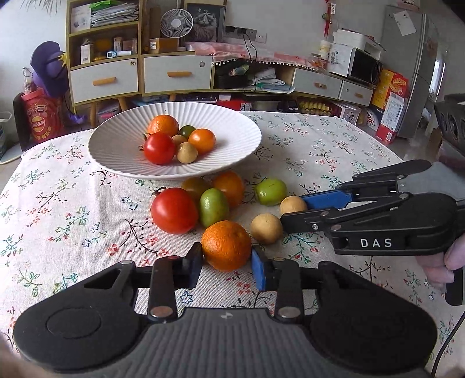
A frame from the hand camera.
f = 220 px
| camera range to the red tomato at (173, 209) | 161 mm |
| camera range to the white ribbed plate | 232 mm |
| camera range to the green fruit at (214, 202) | 171 mm |
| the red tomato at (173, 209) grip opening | 35 mm |
